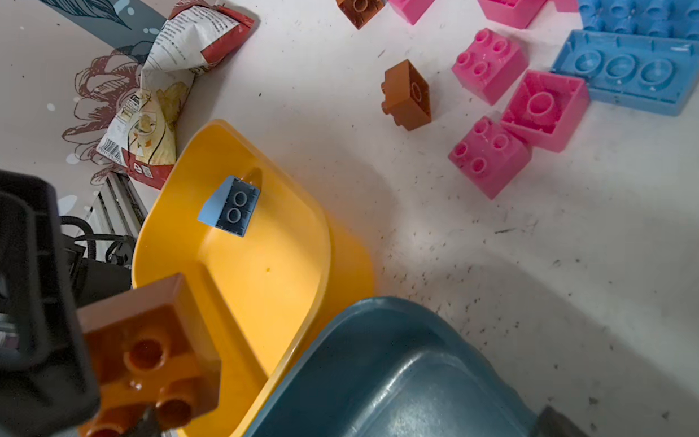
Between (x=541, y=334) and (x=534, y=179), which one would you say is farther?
(x=534, y=179)

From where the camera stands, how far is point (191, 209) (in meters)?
0.39

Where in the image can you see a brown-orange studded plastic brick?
(149,346)

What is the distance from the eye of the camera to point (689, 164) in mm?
172

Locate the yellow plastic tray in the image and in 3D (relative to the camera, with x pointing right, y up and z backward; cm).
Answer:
(275, 270), at (-6.3, -4.1, -32.6)

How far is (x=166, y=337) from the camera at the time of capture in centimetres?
9.6

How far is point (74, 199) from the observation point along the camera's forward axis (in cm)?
68.7

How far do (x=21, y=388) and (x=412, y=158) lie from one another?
0.24 metres

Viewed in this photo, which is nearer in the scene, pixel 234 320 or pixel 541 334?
pixel 541 334

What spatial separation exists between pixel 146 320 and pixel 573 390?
18.1 cm

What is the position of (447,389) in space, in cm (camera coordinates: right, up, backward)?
(5.4, -8.7, -20.8)

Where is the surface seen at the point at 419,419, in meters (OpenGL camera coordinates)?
(0.039, -0.104, -0.213)

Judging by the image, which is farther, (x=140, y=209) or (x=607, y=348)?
(x=140, y=209)

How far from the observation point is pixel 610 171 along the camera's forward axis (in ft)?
0.63

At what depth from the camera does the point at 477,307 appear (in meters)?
0.21

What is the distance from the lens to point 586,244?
18.9 cm

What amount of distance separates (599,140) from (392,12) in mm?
213

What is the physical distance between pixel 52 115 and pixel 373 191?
61.5 centimetres

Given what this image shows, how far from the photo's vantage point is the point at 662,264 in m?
0.17
